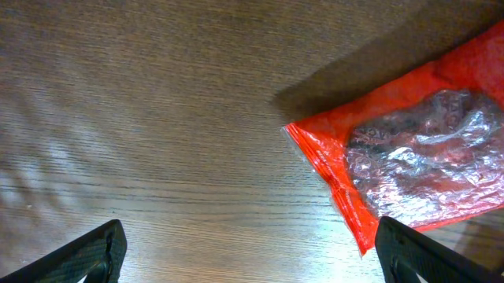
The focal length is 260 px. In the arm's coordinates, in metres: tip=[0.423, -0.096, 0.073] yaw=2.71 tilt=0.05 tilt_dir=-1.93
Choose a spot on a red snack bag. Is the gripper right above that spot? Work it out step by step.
Red snack bag: pixel (403, 149)
Going straight down, the gripper lands at: (251, 144)
Error right in the picture: about 0.082 m
Error up in the picture: about 0.010 m
Picture right, in the arm's axes = (cos(yaw), sin(yaw)) = (cos(2.71), sin(2.71)) = (-0.908, 0.418)
Picture up, in the arm's axes = (-sin(yaw), cos(yaw)) = (-0.418, -0.908)
Move = error right * picture right + error up * picture up = 0.082 * (-0.908, 0.418) + 0.010 * (-0.418, -0.908) = (-0.079, 0.025) m
Goal = tip + move = (0.423, -0.096) + (-0.079, 0.025) = (0.344, -0.071) m
Distance to move = sqrt((-0.079)^2 + 0.025^2) = 0.083 m
Lined up (within 0.02 m)? 0.083 >= 0.02, so no
